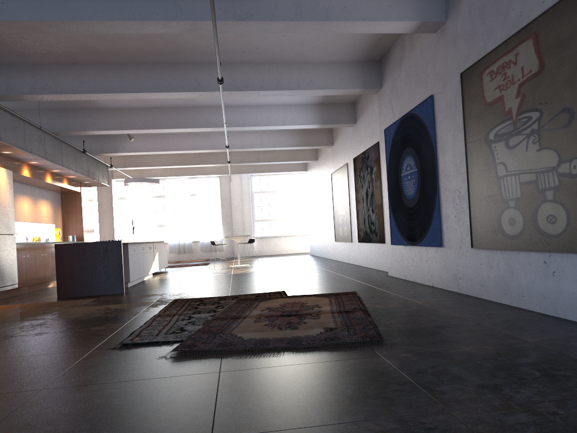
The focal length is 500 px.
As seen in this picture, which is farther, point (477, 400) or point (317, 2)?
point (317, 2)

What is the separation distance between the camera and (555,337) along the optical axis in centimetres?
368

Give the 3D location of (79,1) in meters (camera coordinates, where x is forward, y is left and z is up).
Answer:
(5.72, 2.64, 2.59)

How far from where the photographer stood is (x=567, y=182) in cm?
421

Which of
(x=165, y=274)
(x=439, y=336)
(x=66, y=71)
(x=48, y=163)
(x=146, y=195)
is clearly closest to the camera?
(x=439, y=336)

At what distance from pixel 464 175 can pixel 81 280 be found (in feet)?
22.3

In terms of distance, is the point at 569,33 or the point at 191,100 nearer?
the point at 569,33

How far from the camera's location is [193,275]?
12.4 metres

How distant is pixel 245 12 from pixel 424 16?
2243 mm

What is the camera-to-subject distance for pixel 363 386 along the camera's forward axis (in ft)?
9.20

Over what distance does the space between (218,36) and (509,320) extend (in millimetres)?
5872

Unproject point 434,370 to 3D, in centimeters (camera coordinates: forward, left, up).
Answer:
(304, -76, -87)

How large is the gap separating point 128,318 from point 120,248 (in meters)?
3.45

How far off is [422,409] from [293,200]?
21.4 meters

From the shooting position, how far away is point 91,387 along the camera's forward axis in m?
3.12

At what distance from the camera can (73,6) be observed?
5707 mm

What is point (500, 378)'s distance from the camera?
2.81 metres

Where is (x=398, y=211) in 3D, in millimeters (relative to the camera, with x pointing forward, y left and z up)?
(8610, -1534, 281)

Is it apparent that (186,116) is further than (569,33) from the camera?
Yes

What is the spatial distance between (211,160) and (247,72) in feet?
28.7

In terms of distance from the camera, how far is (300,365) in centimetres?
333

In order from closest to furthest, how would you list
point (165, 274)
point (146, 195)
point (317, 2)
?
point (317, 2) < point (165, 274) < point (146, 195)

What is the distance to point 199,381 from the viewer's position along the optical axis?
10.1ft
